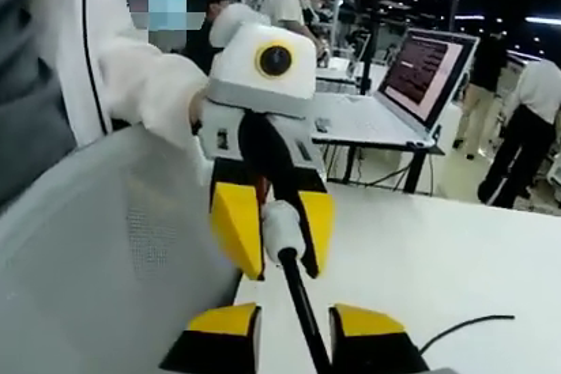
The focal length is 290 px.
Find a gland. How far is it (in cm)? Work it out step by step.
Position in the image: (279, 227)
Opposite edges: (262, 235), (300, 227)
Size in pixels = sqrt((300 - 262)^2 + (235 - 227)^2) = 39 px
Physical size: about 1.8 cm
Depth = focal length * physical size / size in pixels = 290 * 1.8 / 39 = 13.4 cm
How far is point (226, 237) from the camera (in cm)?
13.3
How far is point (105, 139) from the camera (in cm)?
23.1
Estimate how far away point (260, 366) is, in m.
0.271
